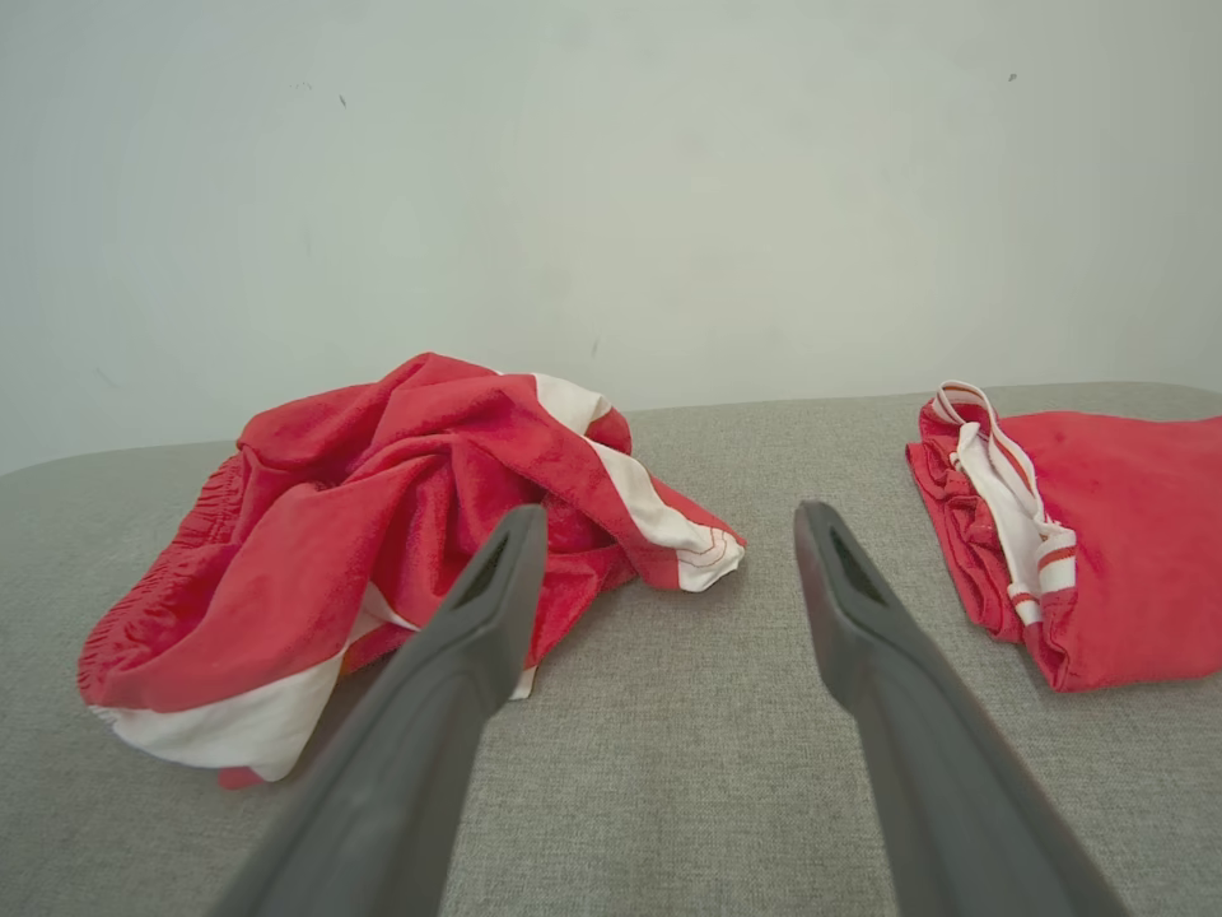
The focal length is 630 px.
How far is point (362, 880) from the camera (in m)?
0.06
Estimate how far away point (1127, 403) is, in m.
0.42
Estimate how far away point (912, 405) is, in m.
0.43
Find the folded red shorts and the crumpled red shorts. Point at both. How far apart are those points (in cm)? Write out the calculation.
Folded red shorts: pixel (1212, 536), depth ≈ 23.2 cm
Crumpled red shorts: pixel (385, 508), depth ≈ 21.7 cm
Offset across the image ≈ 30.4 cm
Depth offset = 23.2 − 21.7 = 1.5 cm
Total distance = √(offset across the image² + depth offset²) = √(30.4² + 1.5²) = 30.4 cm
